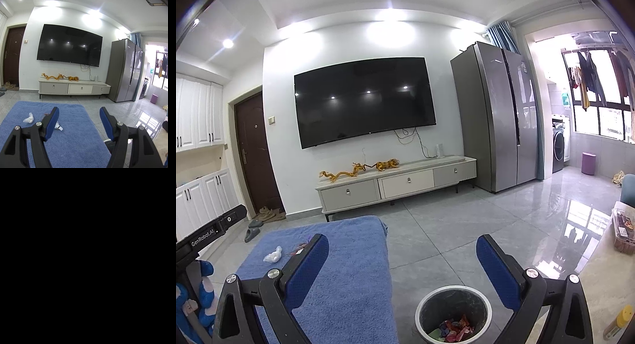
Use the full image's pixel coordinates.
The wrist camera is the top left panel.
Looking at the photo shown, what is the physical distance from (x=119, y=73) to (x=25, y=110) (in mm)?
2058

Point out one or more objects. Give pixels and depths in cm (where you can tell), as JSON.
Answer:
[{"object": "white wrapper", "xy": [58, 125], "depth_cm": 36.3}, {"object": "blue rug", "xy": [67, 135], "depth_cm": 34.1}, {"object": "crumpled clear plastic bag", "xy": [29, 117]}]

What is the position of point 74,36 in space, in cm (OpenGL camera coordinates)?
(-21.7, 112.3, -164.7)

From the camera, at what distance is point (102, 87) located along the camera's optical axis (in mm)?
2080

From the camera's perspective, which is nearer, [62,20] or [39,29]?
[39,29]

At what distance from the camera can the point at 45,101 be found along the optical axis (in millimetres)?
1496

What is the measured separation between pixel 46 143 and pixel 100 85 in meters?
1.891

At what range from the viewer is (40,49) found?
1437mm

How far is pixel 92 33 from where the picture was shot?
1783 millimetres

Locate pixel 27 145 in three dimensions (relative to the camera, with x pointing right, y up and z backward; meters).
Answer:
(-0.246, -0.275, -0.201)

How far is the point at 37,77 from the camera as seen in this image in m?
1.649

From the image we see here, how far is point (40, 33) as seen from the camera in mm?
1380

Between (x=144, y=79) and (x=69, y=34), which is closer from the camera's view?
(x=69, y=34)

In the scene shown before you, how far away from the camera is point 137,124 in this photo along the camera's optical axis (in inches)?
44.64

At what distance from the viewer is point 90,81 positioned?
2130mm

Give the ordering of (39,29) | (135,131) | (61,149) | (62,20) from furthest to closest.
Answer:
1. (62,20)
2. (39,29)
3. (61,149)
4. (135,131)

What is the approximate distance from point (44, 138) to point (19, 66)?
207.0 centimetres

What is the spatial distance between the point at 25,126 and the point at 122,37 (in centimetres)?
322.7
